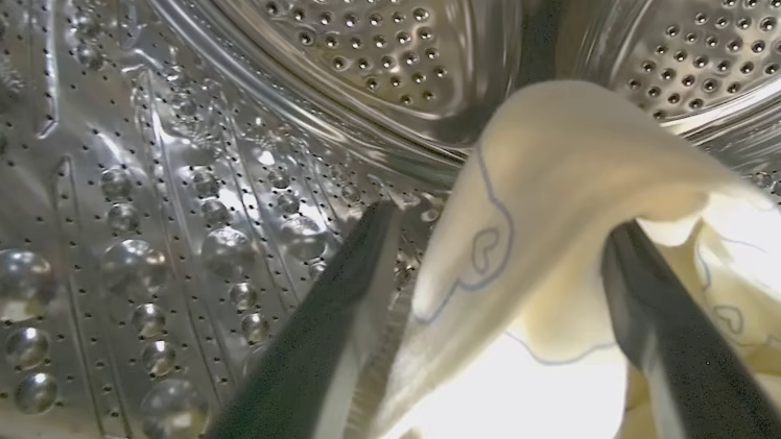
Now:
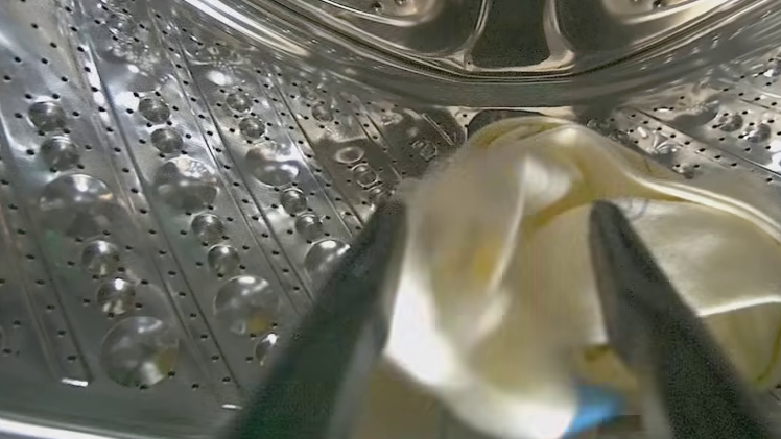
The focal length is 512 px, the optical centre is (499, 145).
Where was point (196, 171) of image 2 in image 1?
[237, 242]
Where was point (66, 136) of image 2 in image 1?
[129, 203]
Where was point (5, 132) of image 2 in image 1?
[78, 198]
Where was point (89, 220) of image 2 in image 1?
[141, 283]
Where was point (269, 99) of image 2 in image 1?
[305, 178]
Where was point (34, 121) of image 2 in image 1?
[103, 188]
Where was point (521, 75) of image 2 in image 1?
hidden
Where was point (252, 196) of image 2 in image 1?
[283, 268]
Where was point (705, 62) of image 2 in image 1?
hidden
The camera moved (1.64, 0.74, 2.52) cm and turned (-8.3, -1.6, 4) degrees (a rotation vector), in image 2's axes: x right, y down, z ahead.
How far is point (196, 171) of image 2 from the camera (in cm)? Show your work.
Same point in image 1: (237, 242)
Lens distortion: small
Corrected for the turn = (237, 242) rotated by (8.3, 1.6, -4) degrees = (264, 183)
Disparity in x = 264 − 196 = 68 px
Pixels from centre = 264 − 499 = -235 px
Depth = (focal length × move right − pixels from centre × move ahead) ÷ disparity = (512 × 1.64 − (-235) × 2.52) ÷ 68 = (839.68 − (-592.2)) ÷ 68 = 1431.88 ÷ 68 = 21.1 cm
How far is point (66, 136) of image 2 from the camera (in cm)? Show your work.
Same point in image 1: (129, 203)
Lens distortion: too large to triangulate
Depth ≈ 18.1 cm
